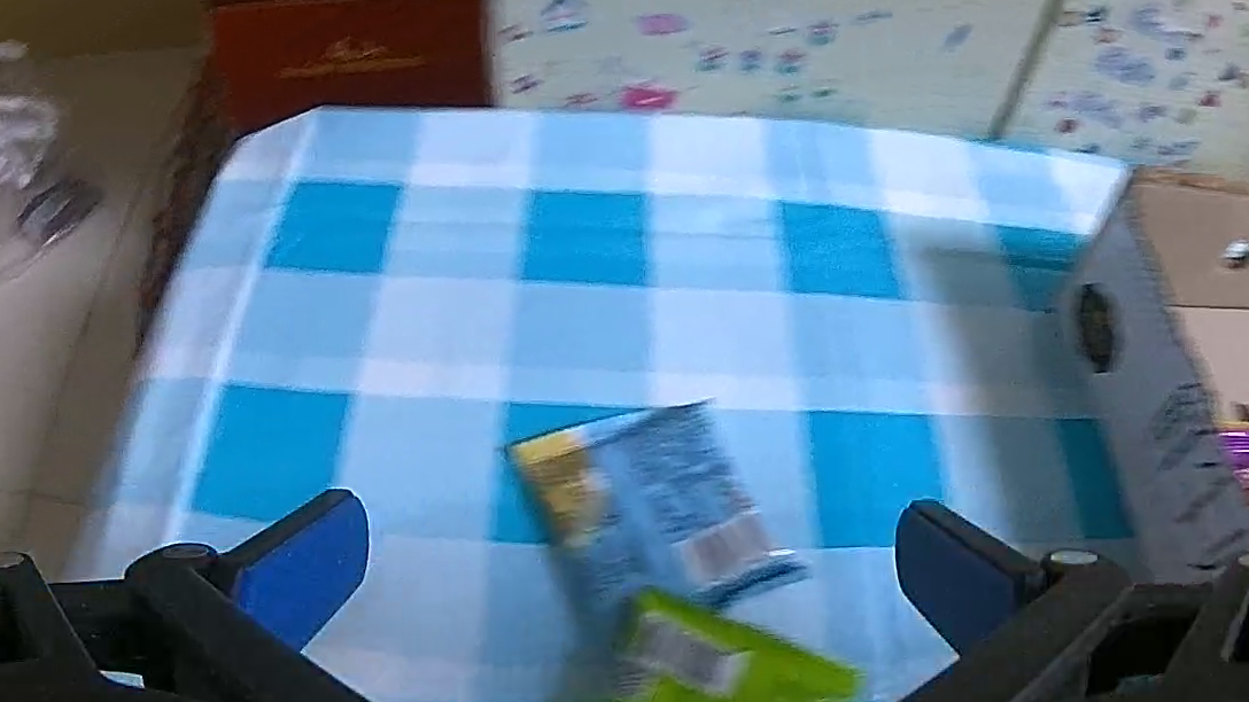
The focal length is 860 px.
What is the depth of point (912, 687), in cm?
24.5
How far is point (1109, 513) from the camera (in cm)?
29.0
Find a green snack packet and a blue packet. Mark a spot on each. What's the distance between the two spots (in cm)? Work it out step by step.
Green snack packet: pixel (700, 670), depth: about 22.6 cm
Blue packet: pixel (643, 499), depth: about 26.6 cm
Offset across the image: about 4.5 cm
Depth offset = 26.6 - 22.6 = 4.0 cm
Straight-line distance = sqrt(offset across the image^2 + depth offset^2) = sqrt(4.5^2 + 4.0^2) = 6.0 cm
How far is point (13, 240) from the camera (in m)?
0.642
